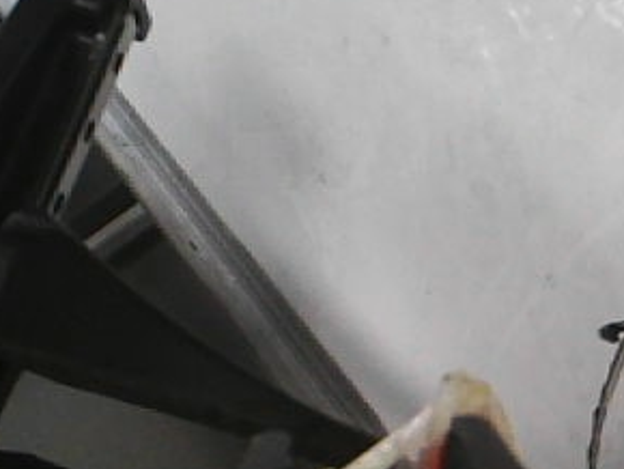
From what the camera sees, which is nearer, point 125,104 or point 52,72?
point 52,72

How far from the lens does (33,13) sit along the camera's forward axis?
0.650 feet

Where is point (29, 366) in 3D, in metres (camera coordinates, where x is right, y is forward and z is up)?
(-0.043, 0.166, -0.020)

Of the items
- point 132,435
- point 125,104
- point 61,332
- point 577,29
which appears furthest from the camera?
point 125,104

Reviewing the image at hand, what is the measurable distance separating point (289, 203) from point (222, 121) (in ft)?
0.134

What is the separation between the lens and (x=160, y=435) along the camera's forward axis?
18.9 centimetres

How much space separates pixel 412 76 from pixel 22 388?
12.8 cm

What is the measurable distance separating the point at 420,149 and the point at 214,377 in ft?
0.384

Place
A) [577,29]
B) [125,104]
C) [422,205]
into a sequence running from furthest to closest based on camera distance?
[125,104]
[422,205]
[577,29]

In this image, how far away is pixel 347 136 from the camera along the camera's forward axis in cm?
28.7

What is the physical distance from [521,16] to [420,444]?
147 mm

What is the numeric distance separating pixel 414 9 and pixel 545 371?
9.7 centimetres

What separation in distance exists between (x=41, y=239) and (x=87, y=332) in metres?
0.017

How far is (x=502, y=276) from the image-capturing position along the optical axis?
0.250 m

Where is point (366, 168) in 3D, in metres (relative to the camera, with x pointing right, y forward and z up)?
(0.015, 0.282, 0.018)

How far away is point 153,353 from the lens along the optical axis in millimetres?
168

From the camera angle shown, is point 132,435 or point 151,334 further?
point 132,435

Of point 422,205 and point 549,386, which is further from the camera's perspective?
point 422,205

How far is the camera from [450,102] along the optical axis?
0.259 meters

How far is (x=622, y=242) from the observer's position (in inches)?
8.92

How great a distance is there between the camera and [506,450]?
4.10 inches

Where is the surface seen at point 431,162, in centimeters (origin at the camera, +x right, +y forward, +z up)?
(3.0, 26.5, 1.8)

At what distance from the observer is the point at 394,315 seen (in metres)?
0.274
